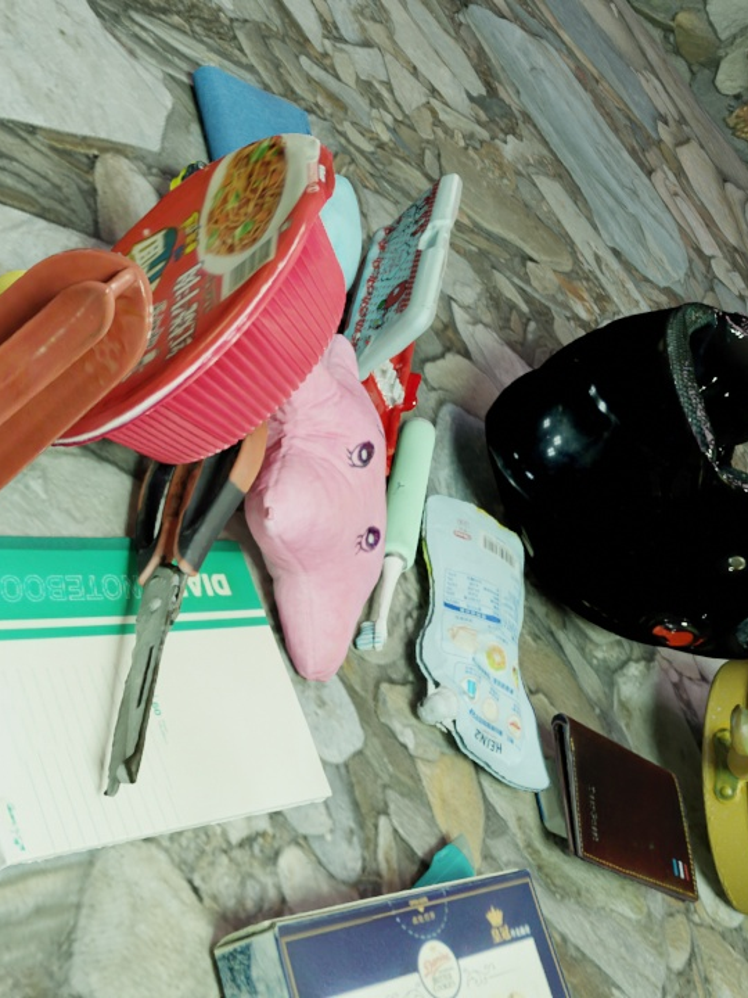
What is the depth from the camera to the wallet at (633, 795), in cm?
82.0
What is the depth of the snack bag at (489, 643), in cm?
82.4
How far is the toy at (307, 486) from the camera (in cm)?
69.4
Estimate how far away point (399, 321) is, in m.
0.830
